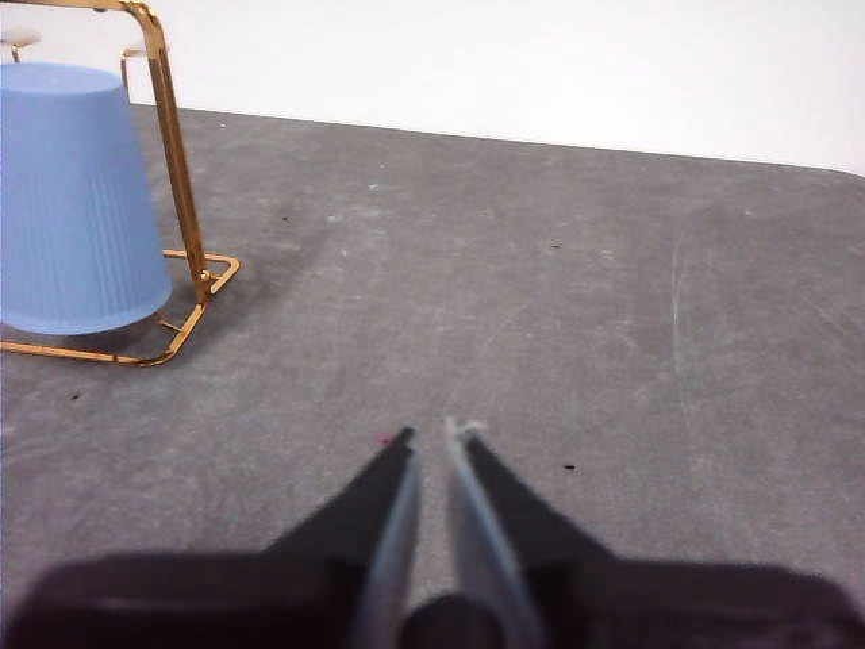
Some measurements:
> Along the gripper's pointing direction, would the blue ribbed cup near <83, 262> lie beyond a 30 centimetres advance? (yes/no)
No.
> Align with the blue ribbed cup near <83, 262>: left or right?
left
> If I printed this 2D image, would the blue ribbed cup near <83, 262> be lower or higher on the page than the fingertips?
Higher.
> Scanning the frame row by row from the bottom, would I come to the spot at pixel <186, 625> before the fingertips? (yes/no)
Yes.
